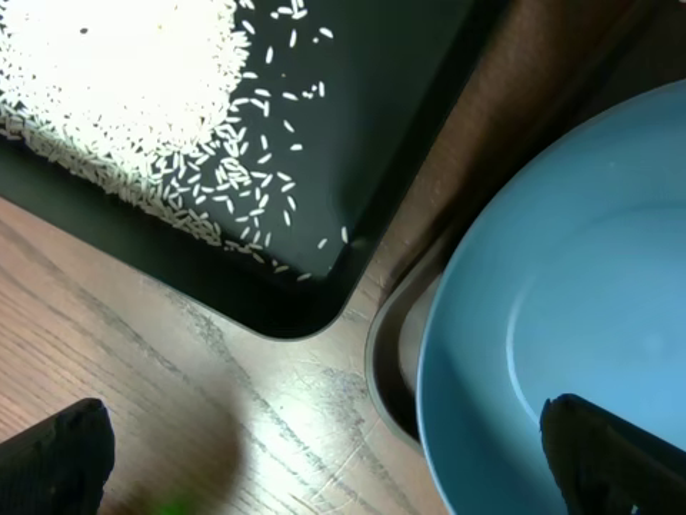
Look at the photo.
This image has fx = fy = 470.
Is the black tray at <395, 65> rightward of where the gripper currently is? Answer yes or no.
yes
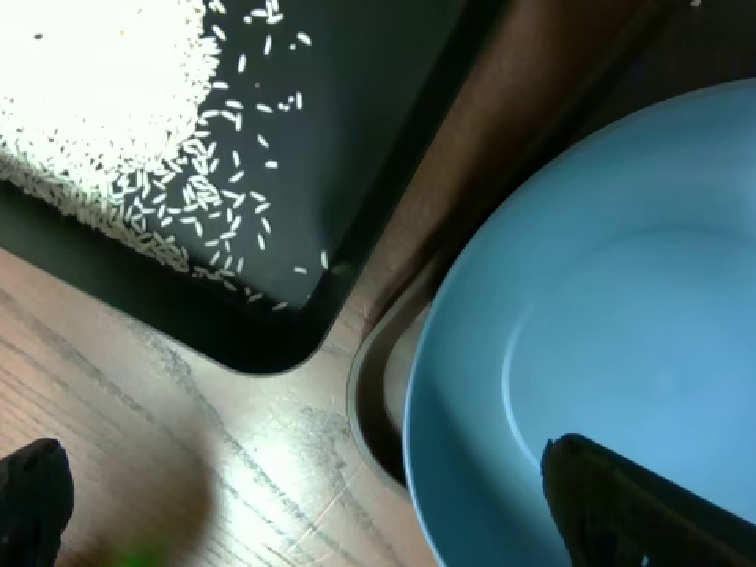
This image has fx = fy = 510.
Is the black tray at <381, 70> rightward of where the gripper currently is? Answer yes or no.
yes
